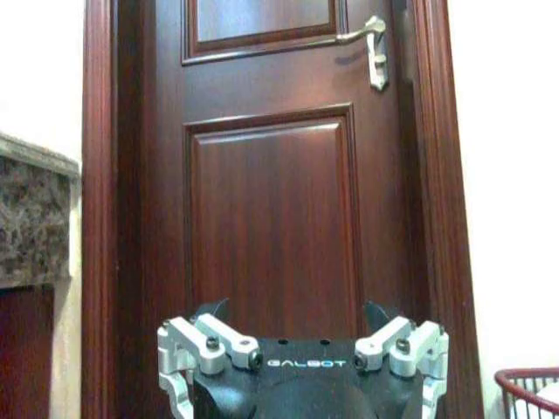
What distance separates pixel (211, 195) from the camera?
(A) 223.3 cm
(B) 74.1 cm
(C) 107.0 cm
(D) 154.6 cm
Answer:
B
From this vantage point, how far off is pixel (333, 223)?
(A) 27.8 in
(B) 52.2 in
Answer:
A
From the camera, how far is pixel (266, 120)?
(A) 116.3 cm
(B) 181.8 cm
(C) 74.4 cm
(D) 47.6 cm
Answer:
C
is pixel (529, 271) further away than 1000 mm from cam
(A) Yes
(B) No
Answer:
B
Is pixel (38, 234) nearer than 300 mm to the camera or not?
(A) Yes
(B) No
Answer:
B
